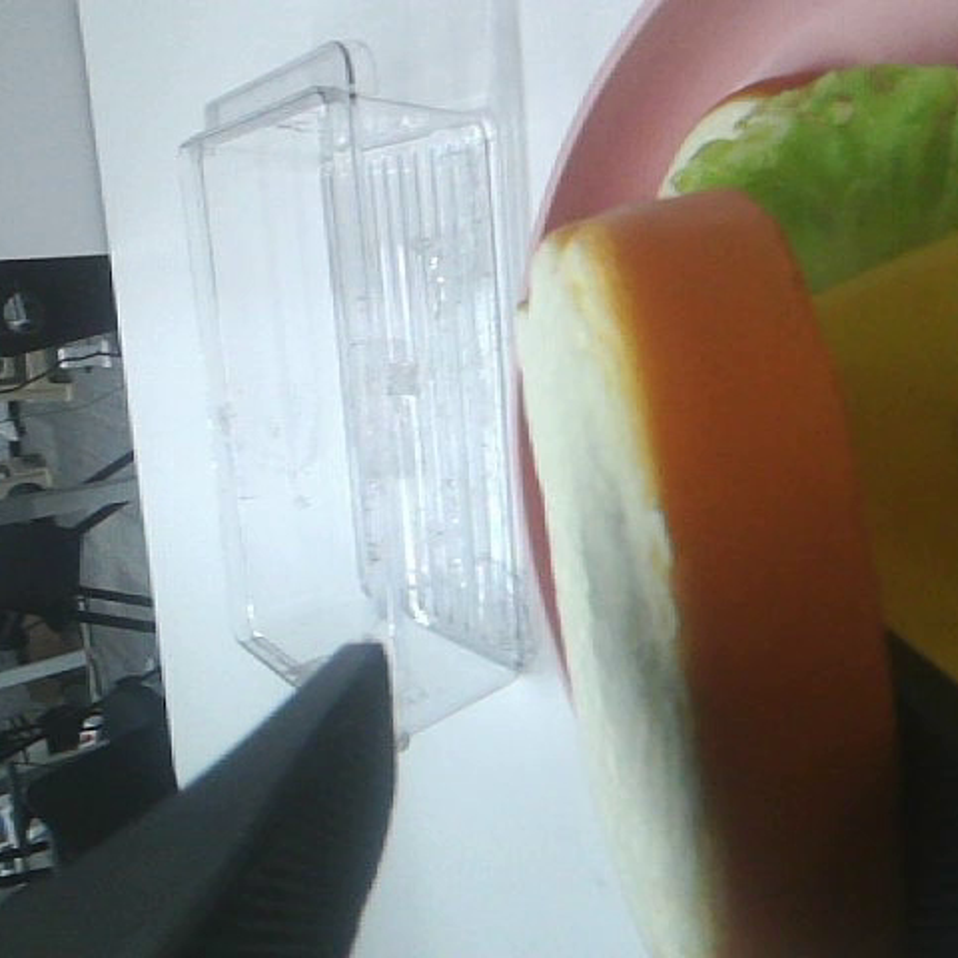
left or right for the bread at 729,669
The bread at 729,669? right.
